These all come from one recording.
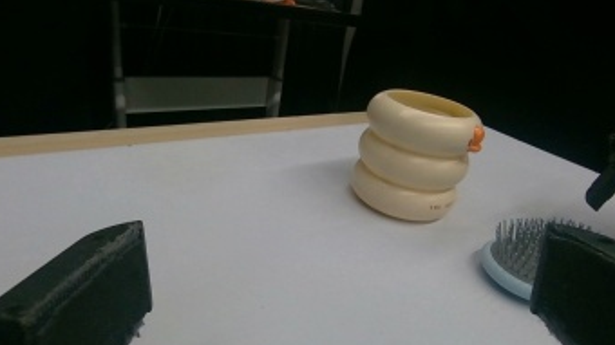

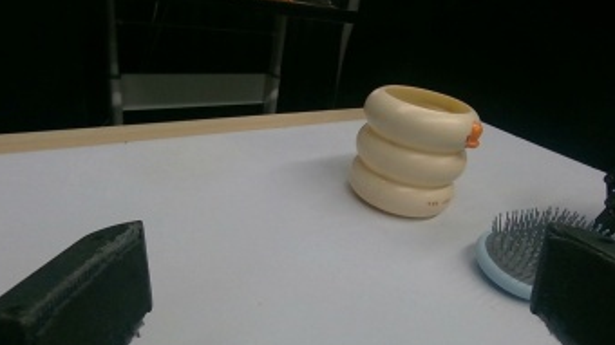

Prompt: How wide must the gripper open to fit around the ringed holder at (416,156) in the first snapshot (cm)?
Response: approx. 9.9 centimeters

